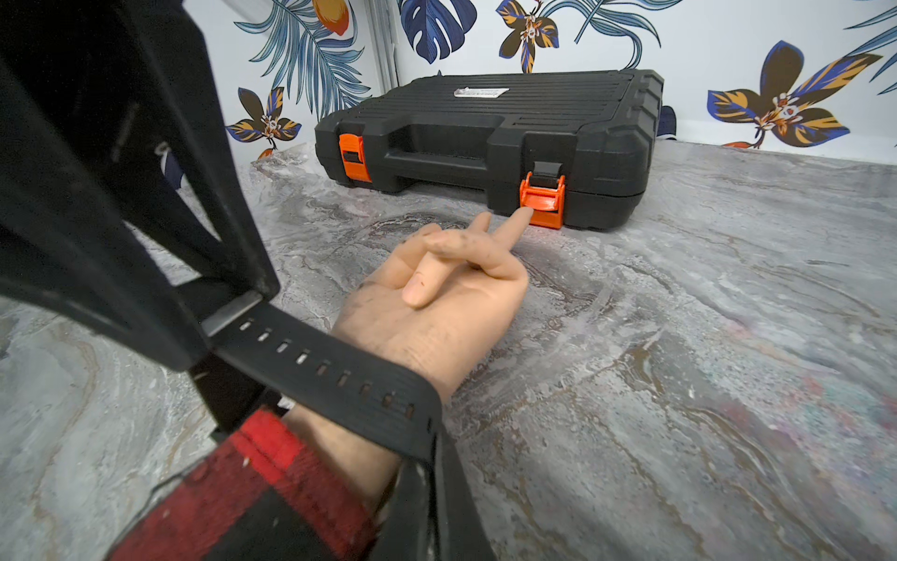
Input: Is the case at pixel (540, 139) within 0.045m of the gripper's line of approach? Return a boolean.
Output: false
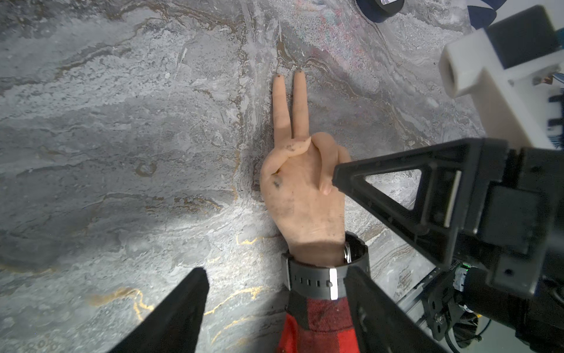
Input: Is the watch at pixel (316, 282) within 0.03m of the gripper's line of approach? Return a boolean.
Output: false
